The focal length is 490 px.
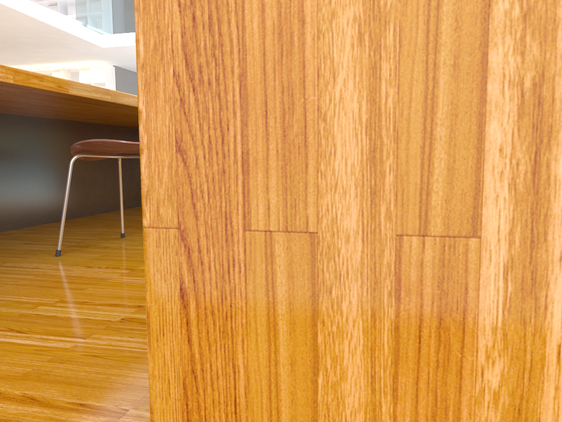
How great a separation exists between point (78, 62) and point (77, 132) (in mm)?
8303

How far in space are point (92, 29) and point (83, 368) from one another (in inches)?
368

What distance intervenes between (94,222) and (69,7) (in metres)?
12.5

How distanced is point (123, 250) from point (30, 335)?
88cm

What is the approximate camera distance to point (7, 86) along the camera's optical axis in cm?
147

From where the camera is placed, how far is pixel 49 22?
7.56 m

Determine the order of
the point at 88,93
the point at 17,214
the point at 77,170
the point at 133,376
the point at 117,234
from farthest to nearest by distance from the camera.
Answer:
the point at 77,170
the point at 17,214
the point at 117,234
the point at 88,93
the point at 133,376

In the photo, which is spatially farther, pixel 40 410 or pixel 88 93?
pixel 88 93

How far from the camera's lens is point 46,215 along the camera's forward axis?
2.58 metres

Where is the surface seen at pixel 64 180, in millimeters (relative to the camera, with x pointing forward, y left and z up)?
(2712, 1206, 170)

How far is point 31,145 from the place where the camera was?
2470 millimetres

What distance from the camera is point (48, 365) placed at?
80 cm

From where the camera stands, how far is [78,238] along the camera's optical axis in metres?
2.10

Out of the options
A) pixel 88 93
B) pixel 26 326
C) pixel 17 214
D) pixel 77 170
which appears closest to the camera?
pixel 26 326

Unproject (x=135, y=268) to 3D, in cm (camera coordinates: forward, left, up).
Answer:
(151, 45, -18)

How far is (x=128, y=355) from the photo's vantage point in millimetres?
836

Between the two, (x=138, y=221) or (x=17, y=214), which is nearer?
(x=17, y=214)

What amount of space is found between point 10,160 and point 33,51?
7.91 meters

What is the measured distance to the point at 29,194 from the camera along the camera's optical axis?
2.46m

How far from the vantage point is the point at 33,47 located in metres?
8.77

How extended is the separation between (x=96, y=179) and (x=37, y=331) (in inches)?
85.6

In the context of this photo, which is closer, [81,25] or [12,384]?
[12,384]

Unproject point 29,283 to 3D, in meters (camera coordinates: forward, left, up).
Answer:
(1.33, 0.69, -0.20)
